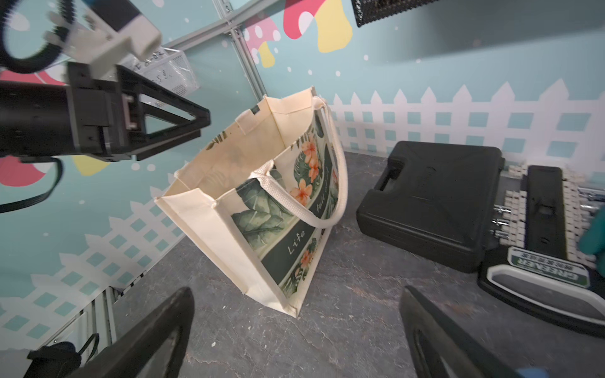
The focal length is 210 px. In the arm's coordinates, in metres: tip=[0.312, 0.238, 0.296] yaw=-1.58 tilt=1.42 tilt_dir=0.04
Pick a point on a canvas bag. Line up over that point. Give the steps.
Canvas bag: at (255, 200)
Spot straight below the gripper: below the picture
Gap right in the picture ~ -0.075 m
Gap up in the picture ~ 0.156 m
Picture right, in the arm's axes = (cos(yaw), sin(yaw)) = (cos(-1.58), sin(-1.58)) = (-0.009, -1.000)
Picture up, in the arm's axes = (-sin(yaw), cos(yaw)) = (1.000, -0.009)
Move = gap right * picture right + gap up * picture up = -0.075 * (-0.009, -1.000) + 0.156 * (1.000, -0.009) = (0.157, 0.074) m
New position = tip + move = (0.312, 0.238) + (0.157, 0.074) = (0.469, 0.312) m
Distance to move = sqrt(0.157**2 + 0.074**2) = 0.174 m
Lined up before the move (within 0.02 m)? 0.174 >= 0.02, so no
